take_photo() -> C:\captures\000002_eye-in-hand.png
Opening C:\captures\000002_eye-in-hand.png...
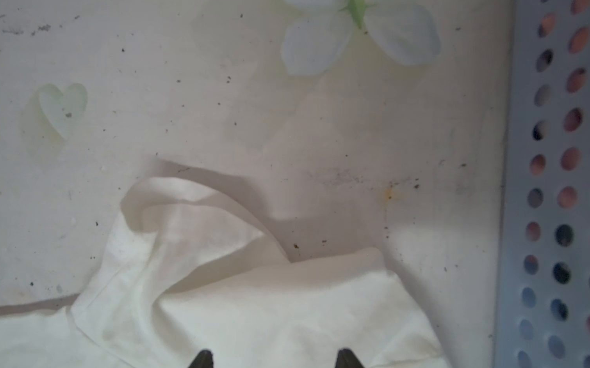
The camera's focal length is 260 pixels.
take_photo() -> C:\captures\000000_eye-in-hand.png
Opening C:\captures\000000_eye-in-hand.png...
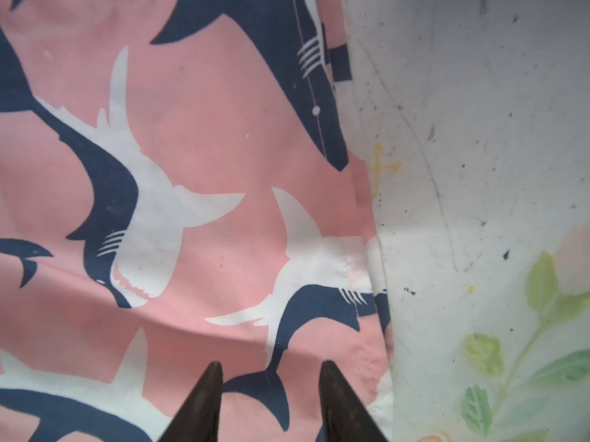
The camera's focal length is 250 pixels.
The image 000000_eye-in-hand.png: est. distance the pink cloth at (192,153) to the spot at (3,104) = 0.09m.
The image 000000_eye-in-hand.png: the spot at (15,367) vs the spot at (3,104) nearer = The spot at (3,104).
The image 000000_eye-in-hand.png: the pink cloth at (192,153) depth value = 0.13m.
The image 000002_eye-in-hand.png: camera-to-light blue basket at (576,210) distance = 0.11m.
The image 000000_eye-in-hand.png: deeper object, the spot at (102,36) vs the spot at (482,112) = The spot at (482,112).
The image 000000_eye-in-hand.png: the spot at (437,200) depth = 0.15m.
